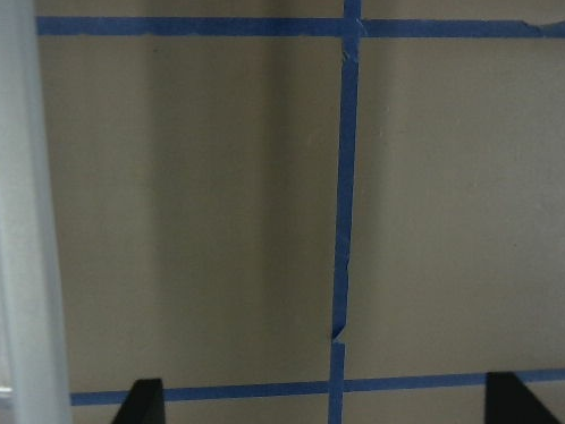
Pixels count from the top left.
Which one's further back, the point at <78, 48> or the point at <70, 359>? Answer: the point at <70, 359>
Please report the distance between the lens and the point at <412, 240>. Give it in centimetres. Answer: 34.5 centimetres
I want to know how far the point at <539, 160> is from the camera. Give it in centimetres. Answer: 33.4 centimetres
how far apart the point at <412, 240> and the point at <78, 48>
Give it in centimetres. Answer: 23.3 centimetres
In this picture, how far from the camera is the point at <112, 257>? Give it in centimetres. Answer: 33.2 centimetres
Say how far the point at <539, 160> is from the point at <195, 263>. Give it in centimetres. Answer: 22.8 centimetres
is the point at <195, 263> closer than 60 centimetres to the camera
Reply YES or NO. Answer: YES
